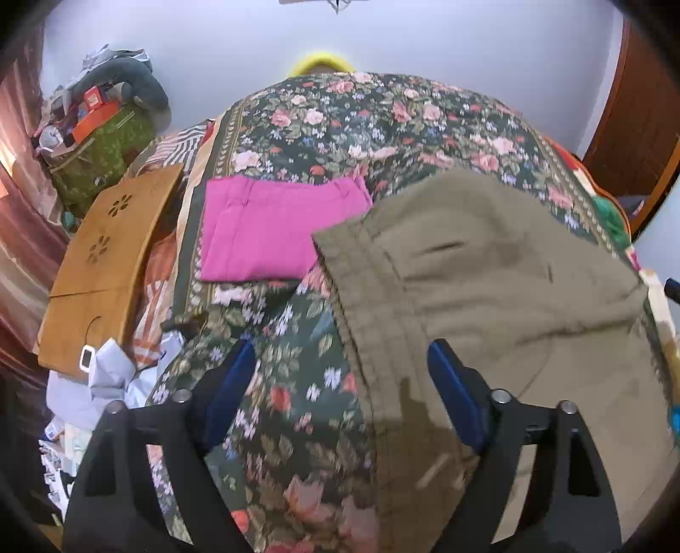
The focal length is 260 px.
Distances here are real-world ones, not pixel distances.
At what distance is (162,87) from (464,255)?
1610 mm

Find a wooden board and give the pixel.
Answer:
(106, 264)

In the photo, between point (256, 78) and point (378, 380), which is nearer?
point (378, 380)

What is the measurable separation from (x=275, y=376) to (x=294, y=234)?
0.656 ft

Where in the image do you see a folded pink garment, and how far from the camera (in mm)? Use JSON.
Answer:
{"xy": [272, 230], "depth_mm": 334}

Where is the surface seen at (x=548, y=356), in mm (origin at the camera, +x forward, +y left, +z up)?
(151, -162, -65)

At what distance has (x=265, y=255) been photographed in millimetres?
315

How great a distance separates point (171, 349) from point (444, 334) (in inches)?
13.15

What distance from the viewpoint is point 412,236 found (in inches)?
9.07

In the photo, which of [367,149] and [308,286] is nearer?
[308,286]

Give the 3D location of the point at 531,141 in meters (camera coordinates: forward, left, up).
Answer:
(0.390, -0.400, 0.281)

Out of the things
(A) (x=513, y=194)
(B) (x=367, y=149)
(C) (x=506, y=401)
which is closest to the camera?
(C) (x=506, y=401)

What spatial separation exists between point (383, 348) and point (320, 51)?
136.6cm

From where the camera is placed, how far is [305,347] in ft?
0.684

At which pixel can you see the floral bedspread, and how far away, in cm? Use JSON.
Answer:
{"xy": [383, 115], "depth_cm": 47.6}

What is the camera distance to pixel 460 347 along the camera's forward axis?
16.5 cm

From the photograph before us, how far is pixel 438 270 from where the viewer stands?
209 millimetres

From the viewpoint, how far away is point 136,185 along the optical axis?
47.9cm

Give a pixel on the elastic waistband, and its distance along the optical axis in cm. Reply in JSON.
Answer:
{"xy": [366, 323], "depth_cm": 18.6}

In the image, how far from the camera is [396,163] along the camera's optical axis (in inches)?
14.23

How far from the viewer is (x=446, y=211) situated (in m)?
0.245
